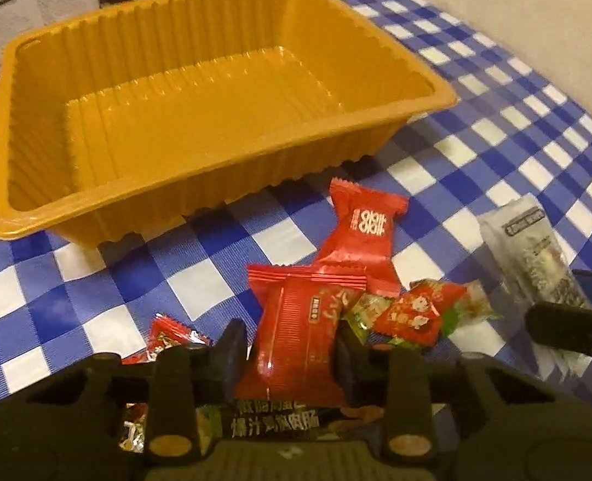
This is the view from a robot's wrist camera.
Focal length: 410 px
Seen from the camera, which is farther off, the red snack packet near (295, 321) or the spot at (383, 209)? the spot at (383, 209)
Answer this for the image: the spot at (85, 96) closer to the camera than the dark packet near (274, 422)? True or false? false
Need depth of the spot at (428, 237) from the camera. 252 millimeters
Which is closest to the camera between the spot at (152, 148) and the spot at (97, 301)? the spot at (97, 301)
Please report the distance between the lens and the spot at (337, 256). 215 millimeters
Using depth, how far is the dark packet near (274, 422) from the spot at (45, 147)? 224 millimeters
